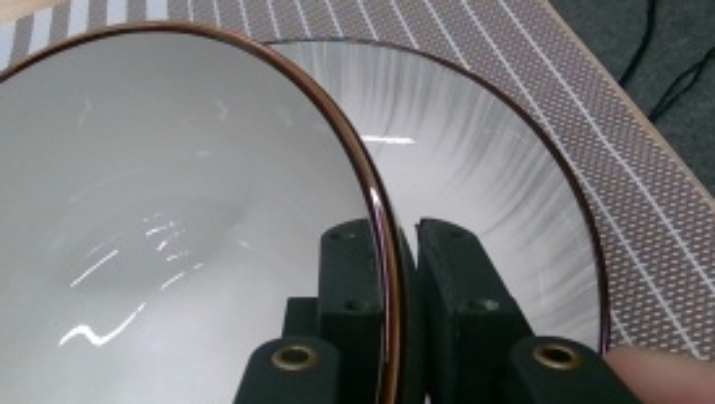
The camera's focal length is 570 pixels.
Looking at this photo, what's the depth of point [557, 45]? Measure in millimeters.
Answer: The depth is 211 millimeters.
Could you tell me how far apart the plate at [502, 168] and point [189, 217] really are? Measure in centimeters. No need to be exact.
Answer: Around 9 centimeters.
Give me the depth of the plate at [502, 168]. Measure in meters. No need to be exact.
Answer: Around 0.16 meters.
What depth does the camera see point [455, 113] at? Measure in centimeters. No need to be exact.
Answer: Maybe 17 centimeters.
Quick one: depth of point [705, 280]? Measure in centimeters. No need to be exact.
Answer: Depth: 15 centimeters.
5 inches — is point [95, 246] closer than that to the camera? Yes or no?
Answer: no
